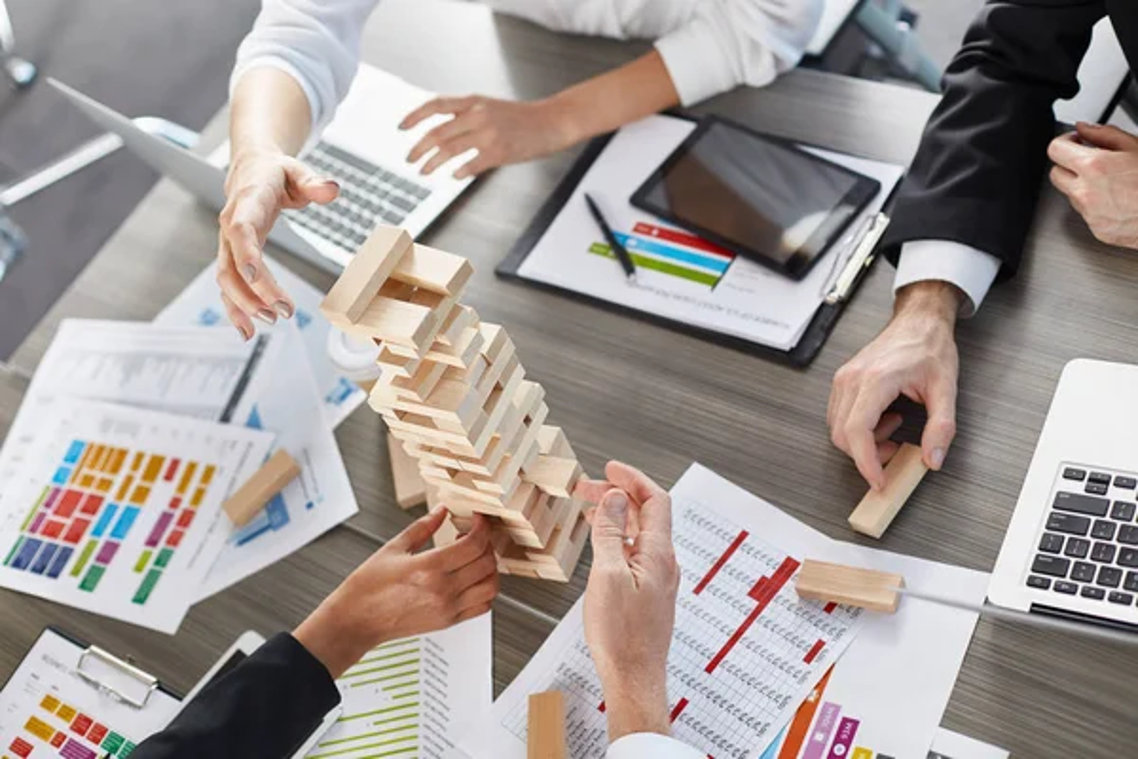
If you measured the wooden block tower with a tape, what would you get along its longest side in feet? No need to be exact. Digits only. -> 1
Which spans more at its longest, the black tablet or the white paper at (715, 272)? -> white paper
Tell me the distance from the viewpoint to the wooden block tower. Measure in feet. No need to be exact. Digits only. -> 5
